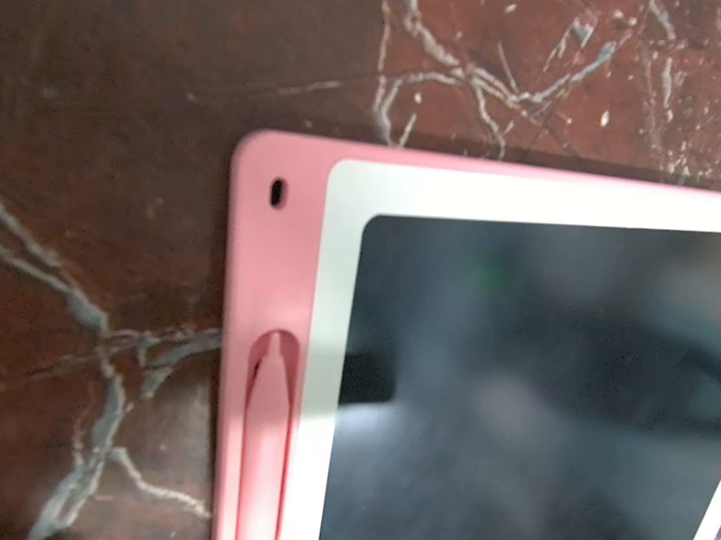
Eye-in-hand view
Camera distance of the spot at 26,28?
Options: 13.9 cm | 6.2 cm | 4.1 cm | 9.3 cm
6.2 cm
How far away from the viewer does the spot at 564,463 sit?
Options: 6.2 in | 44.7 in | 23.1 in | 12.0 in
6.2 in
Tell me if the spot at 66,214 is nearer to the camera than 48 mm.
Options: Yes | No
No
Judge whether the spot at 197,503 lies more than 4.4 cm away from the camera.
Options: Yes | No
Yes
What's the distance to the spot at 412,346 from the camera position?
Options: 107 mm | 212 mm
107 mm
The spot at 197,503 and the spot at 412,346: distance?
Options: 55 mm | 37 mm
55 mm
